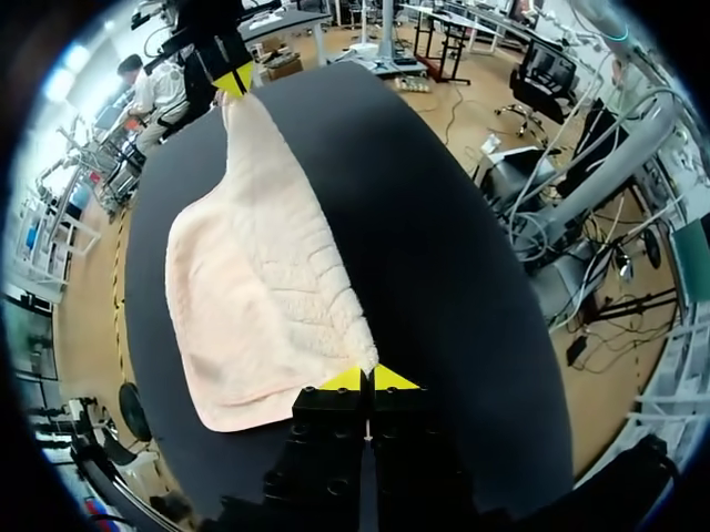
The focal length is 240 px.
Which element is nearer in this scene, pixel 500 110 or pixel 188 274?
pixel 188 274

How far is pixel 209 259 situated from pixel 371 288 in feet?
0.771

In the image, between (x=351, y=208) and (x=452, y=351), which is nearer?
(x=452, y=351)

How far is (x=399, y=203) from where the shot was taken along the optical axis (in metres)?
0.313

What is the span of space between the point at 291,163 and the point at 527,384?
373 mm

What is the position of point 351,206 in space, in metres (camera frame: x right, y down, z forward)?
(-0.019, -0.094, 0.313)

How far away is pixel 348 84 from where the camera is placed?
40.8 cm

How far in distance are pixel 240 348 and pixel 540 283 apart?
1.105m

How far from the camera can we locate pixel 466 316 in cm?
26.9

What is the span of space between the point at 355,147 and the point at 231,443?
0.492m

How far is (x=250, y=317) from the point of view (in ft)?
0.846

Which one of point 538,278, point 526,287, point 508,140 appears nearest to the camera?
point 526,287

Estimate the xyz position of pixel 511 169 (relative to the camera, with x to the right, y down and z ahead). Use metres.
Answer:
(0.672, -0.486, 0.840)

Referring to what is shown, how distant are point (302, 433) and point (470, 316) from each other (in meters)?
0.256

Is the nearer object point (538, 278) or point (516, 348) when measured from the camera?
point (516, 348)

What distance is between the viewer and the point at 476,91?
1478 millimetres

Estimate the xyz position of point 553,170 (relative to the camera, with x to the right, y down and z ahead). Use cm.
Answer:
(97.3, -54.4, 83.0)

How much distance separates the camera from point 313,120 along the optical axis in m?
0.371

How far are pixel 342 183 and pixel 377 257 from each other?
12.7 cm

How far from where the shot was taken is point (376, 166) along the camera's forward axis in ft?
1.090

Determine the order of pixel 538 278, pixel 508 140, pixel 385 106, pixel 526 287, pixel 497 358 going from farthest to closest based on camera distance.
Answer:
pixel 508 140 → pixel 538 278 → pixel 385 106 → pixel 526 287 → pixel 497 358

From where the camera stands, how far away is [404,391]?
0.279 ft

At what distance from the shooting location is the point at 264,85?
435mm
